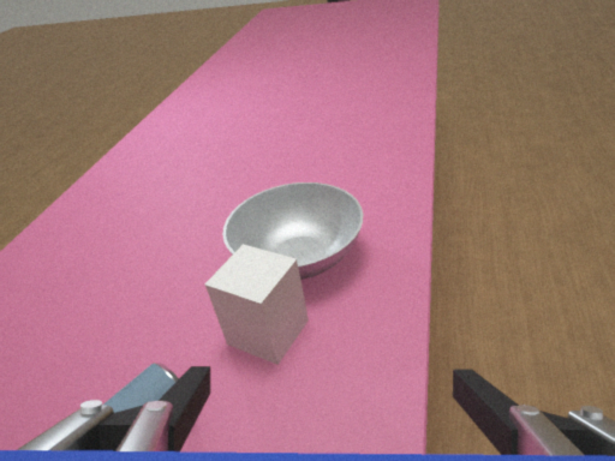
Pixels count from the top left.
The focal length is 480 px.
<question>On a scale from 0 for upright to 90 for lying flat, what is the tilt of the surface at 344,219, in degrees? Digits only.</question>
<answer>35</answer>
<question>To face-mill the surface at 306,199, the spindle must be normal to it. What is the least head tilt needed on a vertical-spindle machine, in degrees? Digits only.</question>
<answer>61</answer>
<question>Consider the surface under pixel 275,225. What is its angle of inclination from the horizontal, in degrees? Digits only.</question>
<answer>43</answer>
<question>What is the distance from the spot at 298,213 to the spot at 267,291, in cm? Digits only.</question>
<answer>21</answer>
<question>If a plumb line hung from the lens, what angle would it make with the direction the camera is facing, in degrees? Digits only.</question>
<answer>53</answer>
